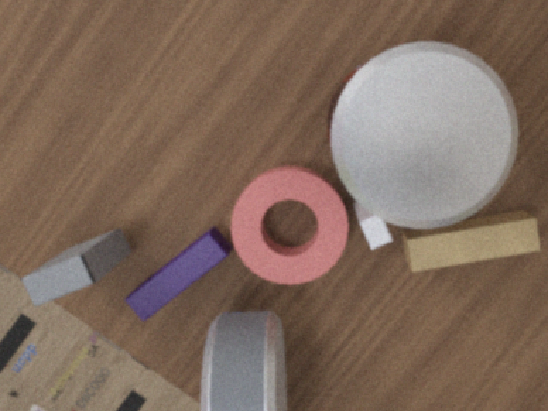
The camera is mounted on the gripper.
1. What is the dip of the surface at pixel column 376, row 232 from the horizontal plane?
Roughly 0°.
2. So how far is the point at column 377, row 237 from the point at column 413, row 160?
Roughly 7 cm.
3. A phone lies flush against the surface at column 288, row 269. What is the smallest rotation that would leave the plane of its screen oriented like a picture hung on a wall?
Roughly 90°.
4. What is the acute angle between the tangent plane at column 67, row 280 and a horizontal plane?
Roughly 0°.
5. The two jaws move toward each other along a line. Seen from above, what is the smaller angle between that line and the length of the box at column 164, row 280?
Roughly 37°.
